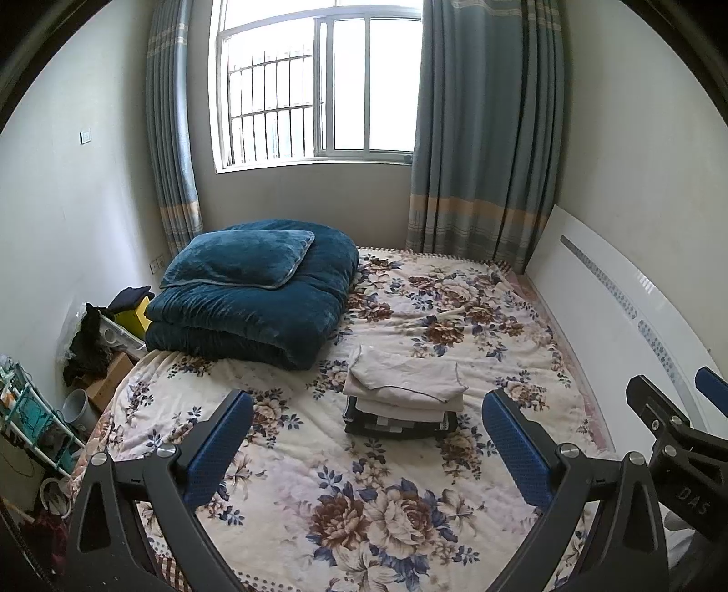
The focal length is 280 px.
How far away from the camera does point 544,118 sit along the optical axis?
1004 millimetres

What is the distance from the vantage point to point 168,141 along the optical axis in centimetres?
122.5

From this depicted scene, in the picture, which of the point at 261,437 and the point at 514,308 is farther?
the point at 514,308

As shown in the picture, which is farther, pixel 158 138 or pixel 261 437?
pixel 158 138

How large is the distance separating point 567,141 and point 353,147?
130.2 centimetres

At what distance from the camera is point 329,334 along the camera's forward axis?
901mm

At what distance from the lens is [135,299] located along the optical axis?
1262mm

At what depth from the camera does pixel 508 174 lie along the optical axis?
125.8 centimetres

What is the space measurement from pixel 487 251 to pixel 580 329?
796 millimetres

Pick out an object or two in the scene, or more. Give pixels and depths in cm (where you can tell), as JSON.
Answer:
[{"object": "floral bedspread", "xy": [386, 505], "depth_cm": 53.7}, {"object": "bucket", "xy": [77, 405]}, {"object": "pillow", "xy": [236, 258], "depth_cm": 95.6}]

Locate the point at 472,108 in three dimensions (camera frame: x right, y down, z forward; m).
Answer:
(0.553, -1.032, 1.095)

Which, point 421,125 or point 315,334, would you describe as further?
point 421,125

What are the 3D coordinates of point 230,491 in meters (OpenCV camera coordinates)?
(-0.338, 0.455, 0.524)

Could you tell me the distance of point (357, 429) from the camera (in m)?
0.69

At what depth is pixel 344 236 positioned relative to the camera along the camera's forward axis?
1256 millimetres

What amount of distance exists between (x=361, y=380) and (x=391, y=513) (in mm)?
339

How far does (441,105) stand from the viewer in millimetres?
1115

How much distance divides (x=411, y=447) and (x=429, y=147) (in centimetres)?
136.7
